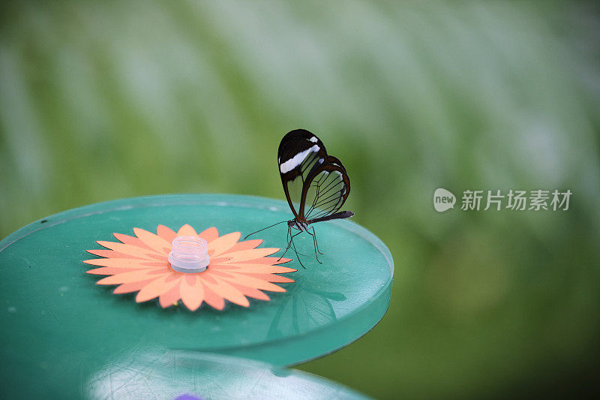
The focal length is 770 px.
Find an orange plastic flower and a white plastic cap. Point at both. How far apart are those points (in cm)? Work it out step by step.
Orange plastic flower: at (197, 287), depth ≈ 24.8 cm
White plastic cap: at (189, 254), depth ≈ 25.7 cm
Gap across the image ≈ 1.1 cm
Depth gap = 25.7 − 24.8 = 0.9 cm
Straight-line distance = √(gap across the image² + depth gap²) = √(1.1² + 0.9²) = 1.4 cm
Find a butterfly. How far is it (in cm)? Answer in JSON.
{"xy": [310, 184], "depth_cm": 29.6}
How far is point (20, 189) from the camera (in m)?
0.426
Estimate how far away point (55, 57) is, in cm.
43.8
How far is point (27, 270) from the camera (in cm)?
26.3
